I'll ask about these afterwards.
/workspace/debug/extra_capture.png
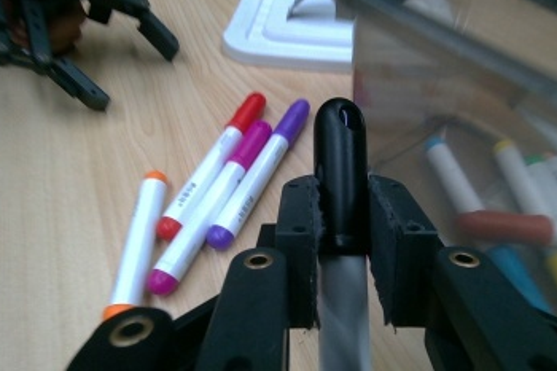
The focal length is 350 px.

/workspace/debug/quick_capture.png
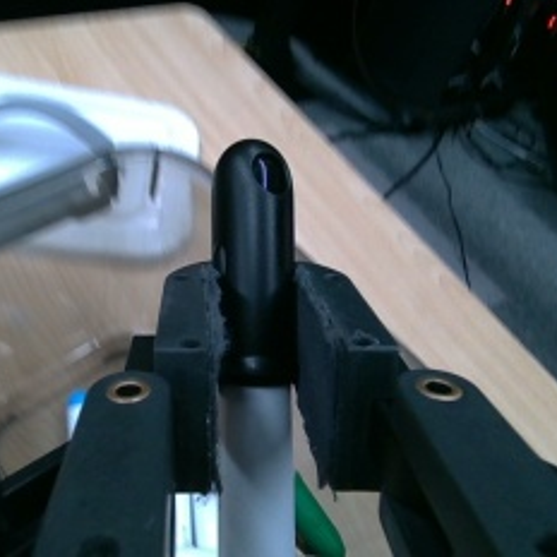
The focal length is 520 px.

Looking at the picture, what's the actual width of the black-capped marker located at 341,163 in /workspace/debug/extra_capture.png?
It's about 16 mm across.
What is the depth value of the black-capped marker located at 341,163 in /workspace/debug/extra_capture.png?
I'd estimate 107 mm.
